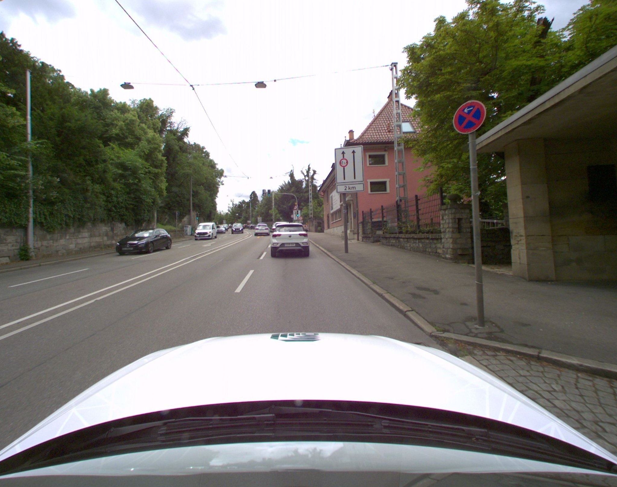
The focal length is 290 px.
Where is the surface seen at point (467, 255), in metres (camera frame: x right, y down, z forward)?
(4.83, 0.34, 9.41)

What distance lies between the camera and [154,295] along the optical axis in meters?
6.27

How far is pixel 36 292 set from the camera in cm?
673

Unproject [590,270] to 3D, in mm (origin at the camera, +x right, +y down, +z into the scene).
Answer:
(5912, 533, 6659)

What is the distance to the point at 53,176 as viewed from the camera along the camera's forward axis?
1391cm

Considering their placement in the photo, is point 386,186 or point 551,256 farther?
point 386,186

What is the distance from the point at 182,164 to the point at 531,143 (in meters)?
40.8

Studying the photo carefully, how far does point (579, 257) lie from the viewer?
667 centimetres

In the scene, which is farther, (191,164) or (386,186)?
(191,164)

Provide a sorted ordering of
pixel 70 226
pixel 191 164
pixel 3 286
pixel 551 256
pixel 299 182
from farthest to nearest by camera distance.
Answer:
pixel 299 182 > pixel 191 164 > pixel 70 226 > pixel 3 286 > pixel 551 256

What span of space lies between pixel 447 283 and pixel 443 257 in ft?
12.4

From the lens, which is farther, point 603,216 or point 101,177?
point 101,177

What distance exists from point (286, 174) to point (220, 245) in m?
36.8

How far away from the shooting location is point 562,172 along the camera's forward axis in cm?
666

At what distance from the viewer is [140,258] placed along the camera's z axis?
13820mm

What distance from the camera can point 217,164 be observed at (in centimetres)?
6093

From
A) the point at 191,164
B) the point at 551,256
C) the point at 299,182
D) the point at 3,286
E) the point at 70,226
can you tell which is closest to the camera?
the point at 551,256

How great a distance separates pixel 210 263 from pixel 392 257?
6879 millimetres

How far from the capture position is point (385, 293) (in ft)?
19.6

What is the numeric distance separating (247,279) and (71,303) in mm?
3819

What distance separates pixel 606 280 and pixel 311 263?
7498 millimetres

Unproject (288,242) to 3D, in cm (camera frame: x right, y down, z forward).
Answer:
(-91, -6, 1252)

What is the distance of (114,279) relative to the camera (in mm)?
8178
